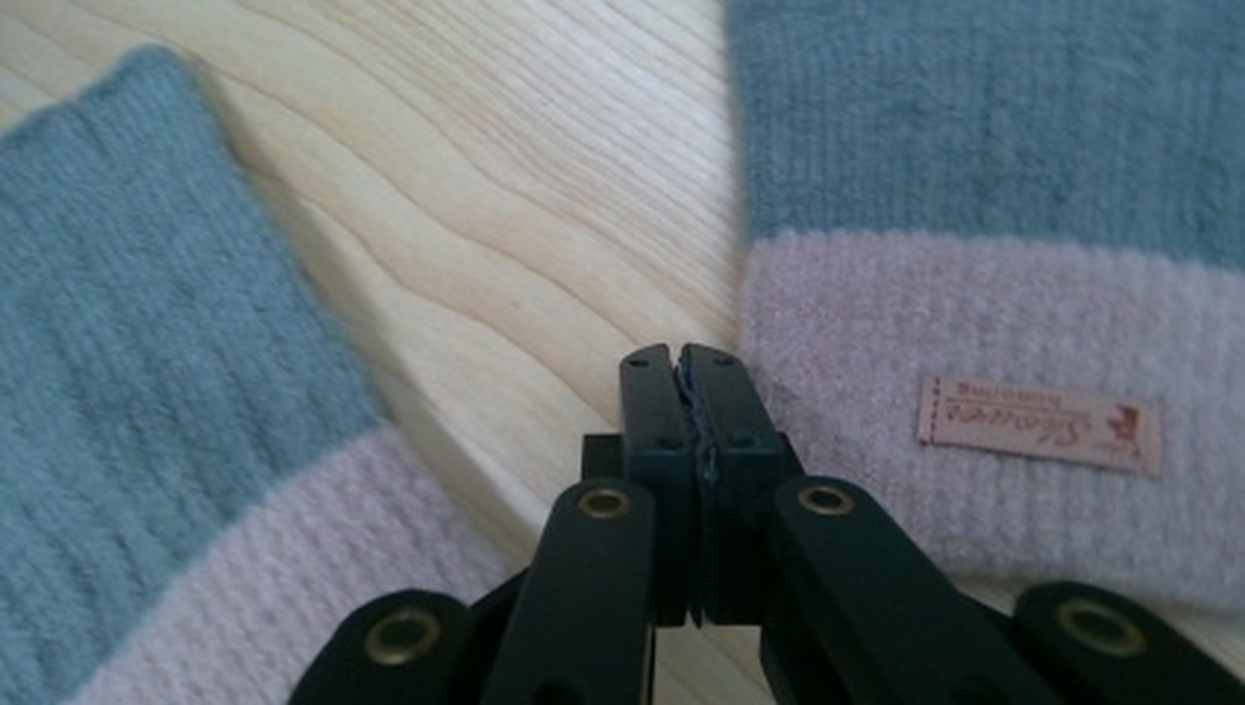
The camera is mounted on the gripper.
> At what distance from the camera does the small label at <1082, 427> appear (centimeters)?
8.8 centimeters
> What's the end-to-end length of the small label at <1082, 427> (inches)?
1.2 inches
